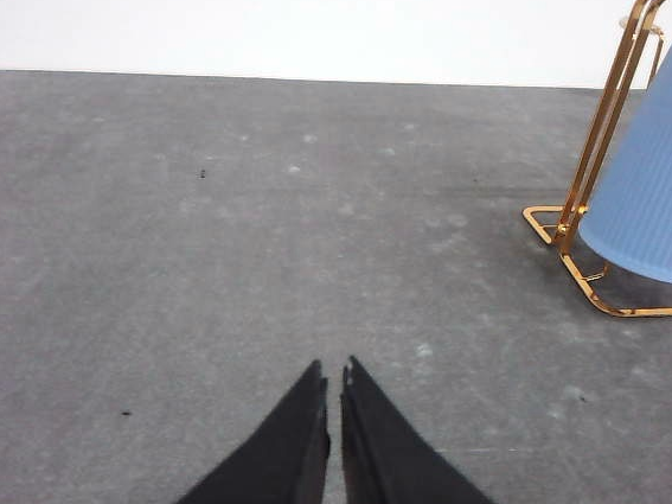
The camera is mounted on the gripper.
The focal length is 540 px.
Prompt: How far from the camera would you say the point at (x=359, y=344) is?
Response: 0.296 m

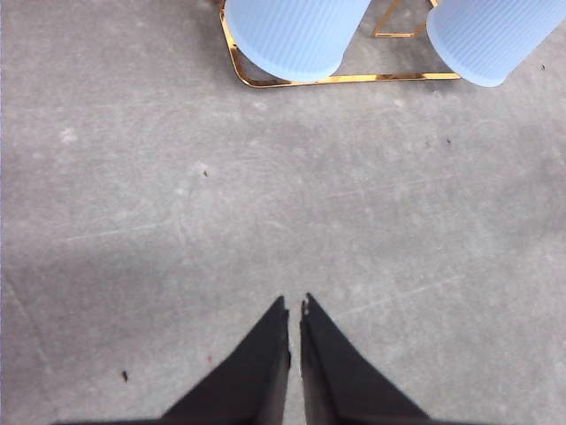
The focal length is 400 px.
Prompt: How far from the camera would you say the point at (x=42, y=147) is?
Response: 0.232 m

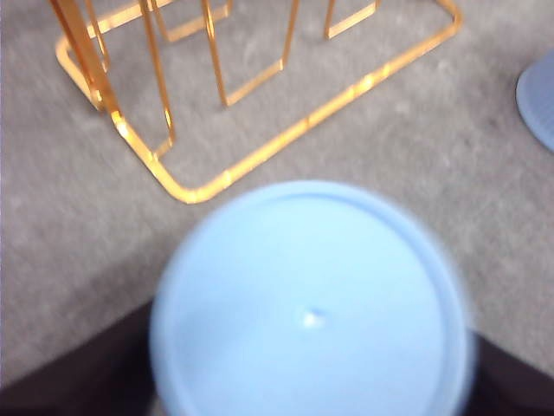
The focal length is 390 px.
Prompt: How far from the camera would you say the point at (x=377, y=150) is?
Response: 0.221 m

